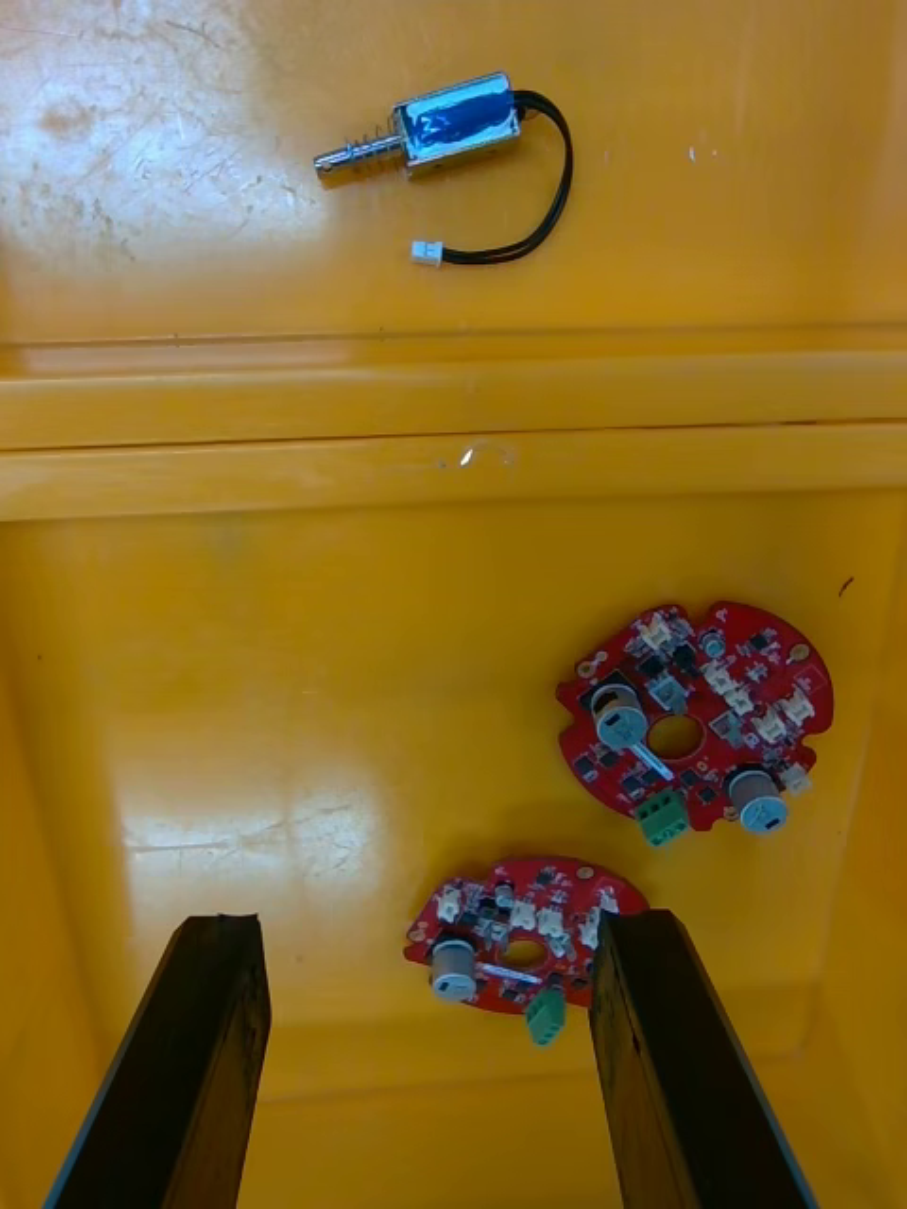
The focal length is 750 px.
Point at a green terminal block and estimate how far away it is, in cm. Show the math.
Pixel: (666, 817)
Opposite edges: (652, 796), (675, 837)
Size in the image = sqrt((675 - 652)**2 + (837 - 796)**2) = 47 px
True size ~ 1.6 cm
Distance = focal length * true size / size in the image = 750 * 1.6 / 47 = 25.5 cm
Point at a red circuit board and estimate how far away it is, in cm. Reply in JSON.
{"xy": [562, 903], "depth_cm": 27.0}
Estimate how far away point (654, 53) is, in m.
0.20
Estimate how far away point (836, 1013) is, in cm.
30.2
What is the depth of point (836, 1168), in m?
0.29
